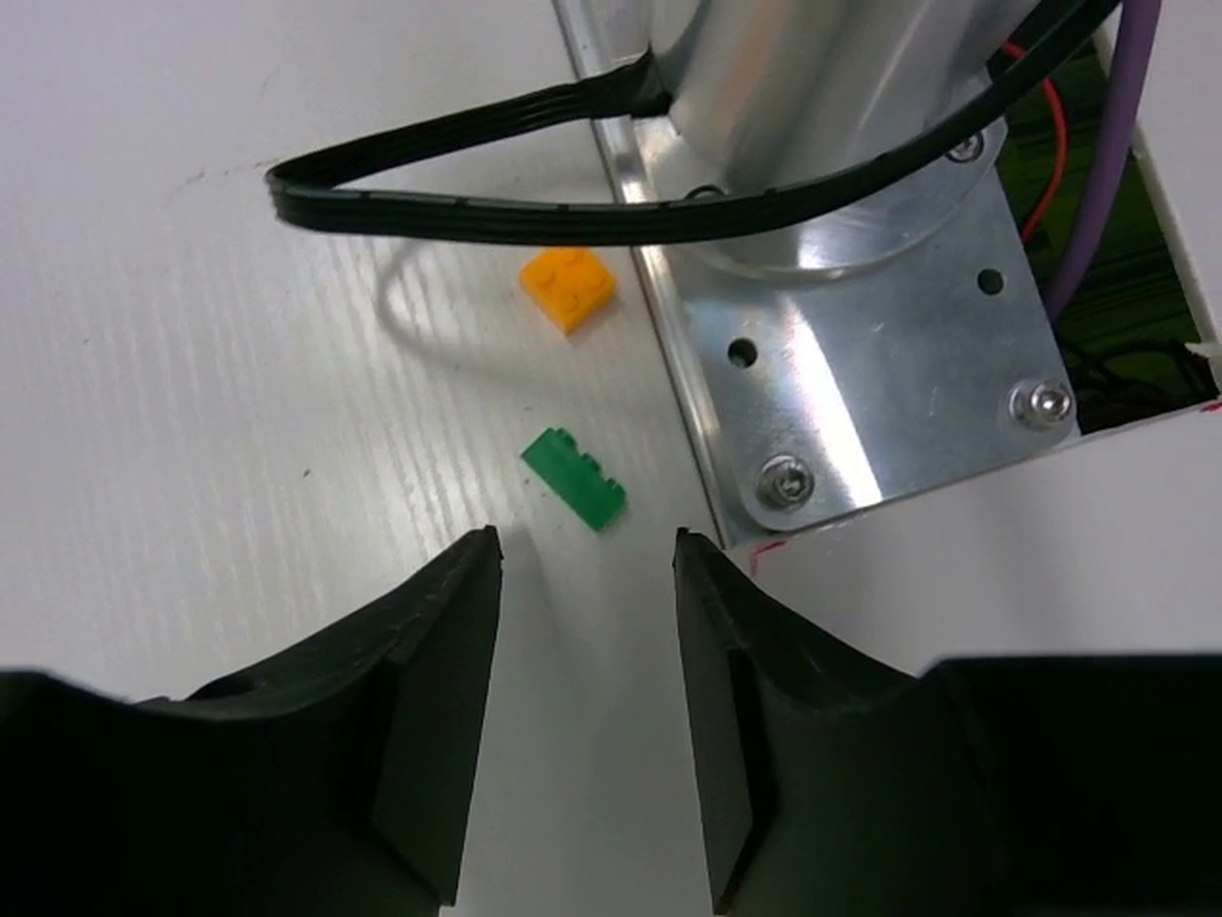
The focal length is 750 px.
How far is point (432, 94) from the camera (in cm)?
17.9
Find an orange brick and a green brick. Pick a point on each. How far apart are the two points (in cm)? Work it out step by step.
Orange brick: at (568, 289), depth ≈ 16.7 cm
Green brick: at (575, 478), depth ≈ 16.9 cm
Difference across the image ≈ 4.2 cm
Depth difference = 16.9 - 16.7 = 0.2 cm
Straight-line distance = √(difference across the image² + depth difference²) = √(4.2² + 0.2²) = 4.2 cm
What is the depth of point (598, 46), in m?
0.177
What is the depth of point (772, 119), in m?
0.137
